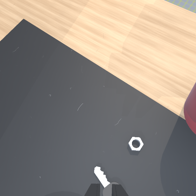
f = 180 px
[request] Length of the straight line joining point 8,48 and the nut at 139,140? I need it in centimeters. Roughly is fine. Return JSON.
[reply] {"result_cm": 21}
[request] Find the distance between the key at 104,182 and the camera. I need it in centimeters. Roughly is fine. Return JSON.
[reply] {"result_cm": 18}
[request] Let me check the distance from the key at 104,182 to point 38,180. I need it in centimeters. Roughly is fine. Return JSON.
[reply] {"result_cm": 7}
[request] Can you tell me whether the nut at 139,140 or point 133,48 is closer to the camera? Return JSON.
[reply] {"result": "nut at 139,140"}
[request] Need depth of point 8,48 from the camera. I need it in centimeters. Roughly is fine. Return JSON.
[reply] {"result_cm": 25}
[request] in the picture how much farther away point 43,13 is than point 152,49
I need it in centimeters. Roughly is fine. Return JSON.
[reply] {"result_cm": 4}
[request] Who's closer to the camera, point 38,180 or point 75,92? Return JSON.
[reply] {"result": "point 38,180"}
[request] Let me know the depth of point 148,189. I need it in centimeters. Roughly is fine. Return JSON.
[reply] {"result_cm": 17}
